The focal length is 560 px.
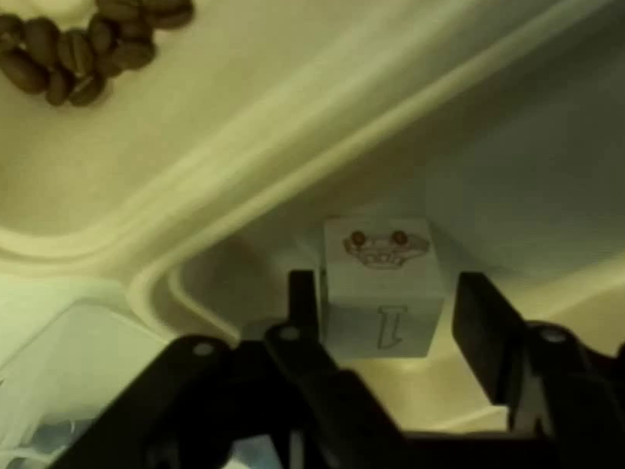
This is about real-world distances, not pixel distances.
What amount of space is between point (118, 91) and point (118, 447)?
88mm

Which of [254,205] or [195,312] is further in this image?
[195,312]

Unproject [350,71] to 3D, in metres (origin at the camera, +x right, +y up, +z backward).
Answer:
(0.007, 0.029, -0.101)

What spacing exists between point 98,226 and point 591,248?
0.479 feet

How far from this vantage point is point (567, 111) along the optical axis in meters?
0.147

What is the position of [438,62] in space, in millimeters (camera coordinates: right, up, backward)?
(21, 29, -99)

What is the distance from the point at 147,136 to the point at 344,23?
0.052 meters

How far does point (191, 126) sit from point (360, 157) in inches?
2.03

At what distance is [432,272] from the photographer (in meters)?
0.150

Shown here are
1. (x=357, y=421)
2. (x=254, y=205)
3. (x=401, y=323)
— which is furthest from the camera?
(x=401, y=323)

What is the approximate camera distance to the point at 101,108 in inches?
5.52

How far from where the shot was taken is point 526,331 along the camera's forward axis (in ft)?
0.426

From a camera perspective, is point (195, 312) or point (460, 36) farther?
point (195, 312)

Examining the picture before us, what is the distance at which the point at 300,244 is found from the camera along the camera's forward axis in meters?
0.174

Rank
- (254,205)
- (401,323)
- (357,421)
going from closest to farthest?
(357,421) < (254,205) < (401,323)

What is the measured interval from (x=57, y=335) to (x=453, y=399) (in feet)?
0.468

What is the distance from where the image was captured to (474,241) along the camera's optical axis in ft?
0.577

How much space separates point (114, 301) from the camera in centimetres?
18.7

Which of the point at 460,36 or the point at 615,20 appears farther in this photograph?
the point at 615,20

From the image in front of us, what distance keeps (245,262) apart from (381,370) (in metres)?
0.076

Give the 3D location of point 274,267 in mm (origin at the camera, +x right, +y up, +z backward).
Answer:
(-12, -11, -180)

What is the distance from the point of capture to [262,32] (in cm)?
11.5

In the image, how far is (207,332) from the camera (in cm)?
16.4
